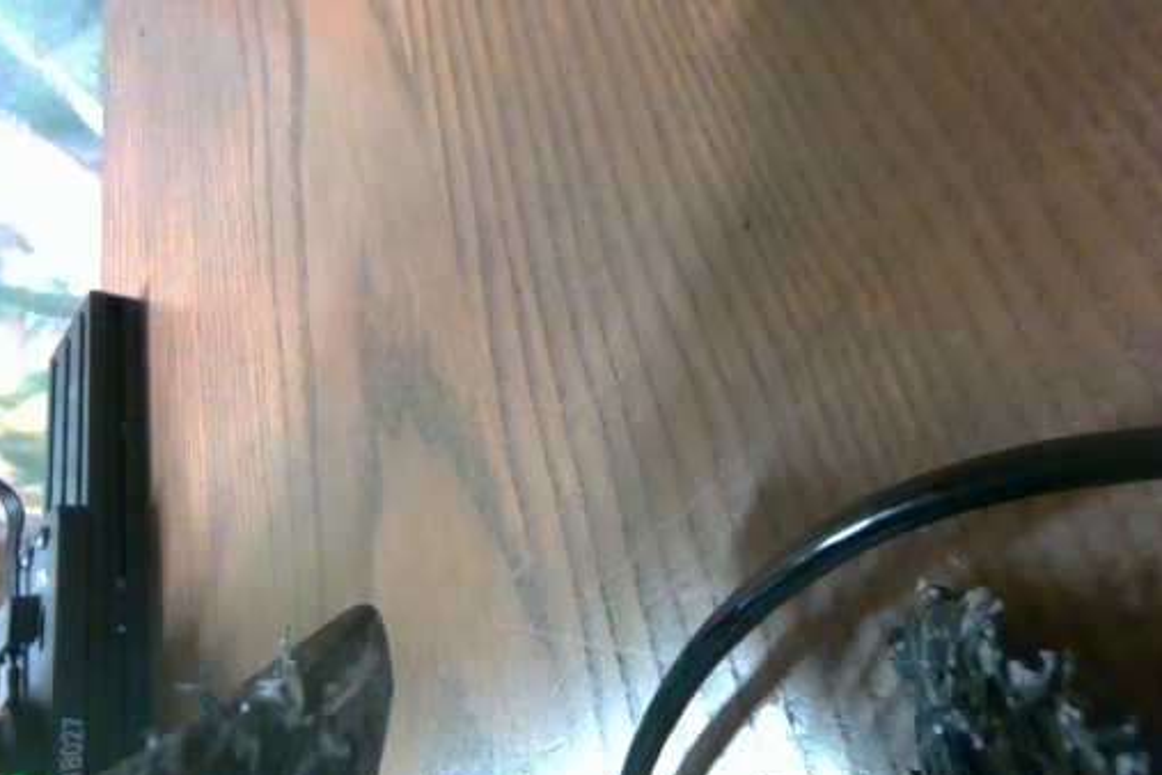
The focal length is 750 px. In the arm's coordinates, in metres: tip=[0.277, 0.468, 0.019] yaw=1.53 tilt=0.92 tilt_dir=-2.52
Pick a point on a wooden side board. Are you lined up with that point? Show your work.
Wooden side board: pixel (610, 274)
Going straight down, the gripper lands at: (741, 669)
Gap right in the picture ≈ -0.025 m
Gap up in the picture ≈ 0.072 m
Picture right, in the arm's axes = (cos(yaw), sin(yaw)) = (cos(1.53), sin(1.53)) = (0.041, 0.999)
Picture up, in the arm's axes = (-sin(yaw), cos(yaw)) = (-0.999, 0.041)
Move = gap right × picture right + gap up × picture up = -0.025 × (0.041, 0.999) + 0.072 × (-0.999, 0.041) = (-0.073, -0.022) m
New position = tip + move = (0.277, 0.468) + (-0.073, -0.022) = (0.204, 0.446) m
Length of the move = √((-0.073)² + (-0.022)²) = 0.076 m
Lined up (within 0.02 m)? 0.076 ≥ 0.02, so no
